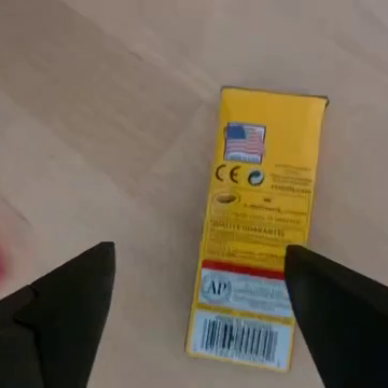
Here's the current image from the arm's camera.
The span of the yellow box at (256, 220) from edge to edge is 3.6 centimetres.
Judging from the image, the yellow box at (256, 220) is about 9.6 centimetres long.
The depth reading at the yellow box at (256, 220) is 12.3 centimetres.
